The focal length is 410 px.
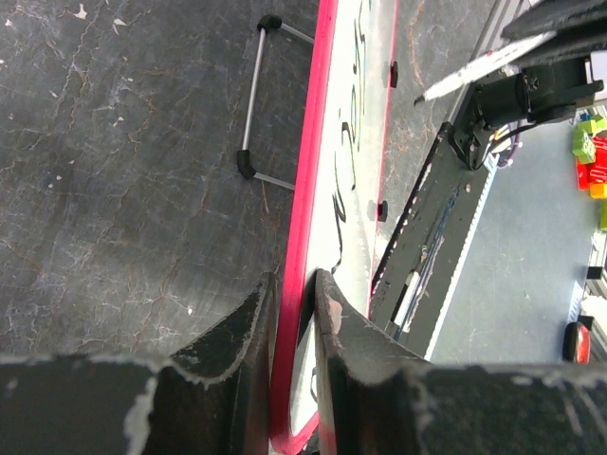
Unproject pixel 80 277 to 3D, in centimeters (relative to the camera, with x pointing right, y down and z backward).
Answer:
(-15.0, 3.3, -27.1)

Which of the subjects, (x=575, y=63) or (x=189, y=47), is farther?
(x=575, y=63)

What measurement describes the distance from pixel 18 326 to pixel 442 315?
44.3 cm

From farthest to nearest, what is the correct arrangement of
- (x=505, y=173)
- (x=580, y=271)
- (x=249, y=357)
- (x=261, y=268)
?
(x=580, y=271) → (x=505, y=173) → (x=261, y=268) → (x=249, y=357)

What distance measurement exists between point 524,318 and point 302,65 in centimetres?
52.5

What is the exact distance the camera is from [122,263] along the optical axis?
0.29m

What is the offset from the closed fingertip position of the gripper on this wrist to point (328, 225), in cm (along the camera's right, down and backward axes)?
(1.3, -2.0, -0.2)

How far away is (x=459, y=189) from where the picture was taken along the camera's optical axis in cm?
55.5

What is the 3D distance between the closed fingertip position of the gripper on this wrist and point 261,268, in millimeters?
214

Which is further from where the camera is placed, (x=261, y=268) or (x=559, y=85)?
(x=559, y=85)

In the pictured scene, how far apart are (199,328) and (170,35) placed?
0.23m

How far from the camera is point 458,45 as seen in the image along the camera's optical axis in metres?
0.58

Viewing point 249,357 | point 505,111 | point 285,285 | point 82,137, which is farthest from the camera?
point 505,111

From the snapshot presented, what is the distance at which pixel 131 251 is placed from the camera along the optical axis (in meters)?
0.29

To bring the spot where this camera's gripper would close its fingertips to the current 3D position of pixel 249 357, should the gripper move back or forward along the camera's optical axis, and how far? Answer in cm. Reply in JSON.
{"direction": "back", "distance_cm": 7.4}

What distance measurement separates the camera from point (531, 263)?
67.7cm

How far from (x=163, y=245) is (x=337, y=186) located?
0.622 feet

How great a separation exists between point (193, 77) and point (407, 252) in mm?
302

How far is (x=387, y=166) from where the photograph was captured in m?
0.47

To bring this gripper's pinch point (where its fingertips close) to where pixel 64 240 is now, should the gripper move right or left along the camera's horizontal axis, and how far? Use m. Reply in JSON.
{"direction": "left", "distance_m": 0.154}

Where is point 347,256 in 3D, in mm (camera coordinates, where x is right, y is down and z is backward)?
(21, 14, -201)

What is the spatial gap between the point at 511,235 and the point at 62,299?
613 millimetres

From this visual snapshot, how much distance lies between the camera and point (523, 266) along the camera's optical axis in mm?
657

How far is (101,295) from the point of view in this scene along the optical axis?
27.8 centimetres

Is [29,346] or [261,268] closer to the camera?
[29,346]

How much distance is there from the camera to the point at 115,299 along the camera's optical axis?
0.28m

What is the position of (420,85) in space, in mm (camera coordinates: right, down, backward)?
(149, -180, -522)
